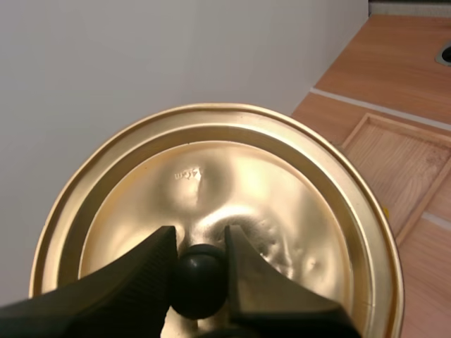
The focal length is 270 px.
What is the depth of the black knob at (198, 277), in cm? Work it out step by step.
Real size ≈ 2.9 cm
Opposite edges: (198, 245), (198, 318)
Size in the image = 318 - 245 = 73 px
Distance from the camera = focal length * real size / size in the image = 270 * 2.9 / 73 = 10.7 cm
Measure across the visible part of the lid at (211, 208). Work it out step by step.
Real size ≈ 15.4 cm
Opposite edges: (62, 191), (389, 230)
Size in the image = sqrt((389 - 62)^2 + (230 - 191)^2) = 329 px
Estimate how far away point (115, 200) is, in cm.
14.4
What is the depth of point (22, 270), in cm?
33.7
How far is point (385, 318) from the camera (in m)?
0.110
